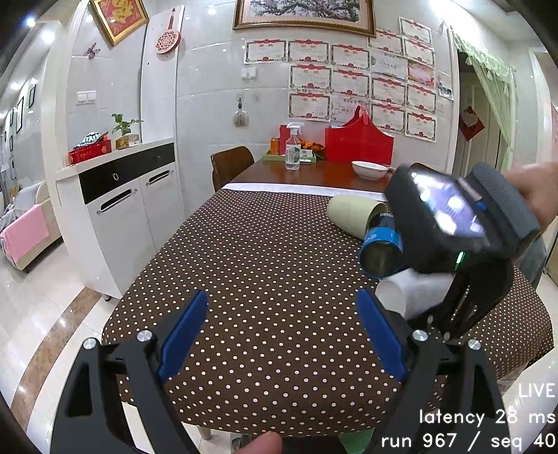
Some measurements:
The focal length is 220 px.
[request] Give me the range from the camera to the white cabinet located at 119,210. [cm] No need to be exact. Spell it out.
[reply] Ninety-one centimetres
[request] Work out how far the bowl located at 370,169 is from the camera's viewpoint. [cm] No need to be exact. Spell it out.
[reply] Eighty-one centimetres
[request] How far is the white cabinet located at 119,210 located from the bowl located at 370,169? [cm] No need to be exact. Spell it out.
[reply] One hundred twenty-five centimetres
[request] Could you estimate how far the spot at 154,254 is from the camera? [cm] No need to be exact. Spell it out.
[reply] One hundred twenty-six centimetres
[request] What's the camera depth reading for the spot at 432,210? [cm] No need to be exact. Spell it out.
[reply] Ten centimetres
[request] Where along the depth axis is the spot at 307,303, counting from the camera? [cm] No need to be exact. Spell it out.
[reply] Twenty-five centimetres
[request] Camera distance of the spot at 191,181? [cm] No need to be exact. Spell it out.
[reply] One hundred fifty-three centimetres
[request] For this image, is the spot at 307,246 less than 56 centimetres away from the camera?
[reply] Yes
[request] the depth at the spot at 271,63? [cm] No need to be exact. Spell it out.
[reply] One hundred eight centimetres
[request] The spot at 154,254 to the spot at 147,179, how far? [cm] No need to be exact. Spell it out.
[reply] Fifty centimetres
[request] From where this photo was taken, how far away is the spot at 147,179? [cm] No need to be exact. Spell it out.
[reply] One hundred fourteen centimetres
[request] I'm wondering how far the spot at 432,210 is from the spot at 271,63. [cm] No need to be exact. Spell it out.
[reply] One hundred forty-eight centimetres
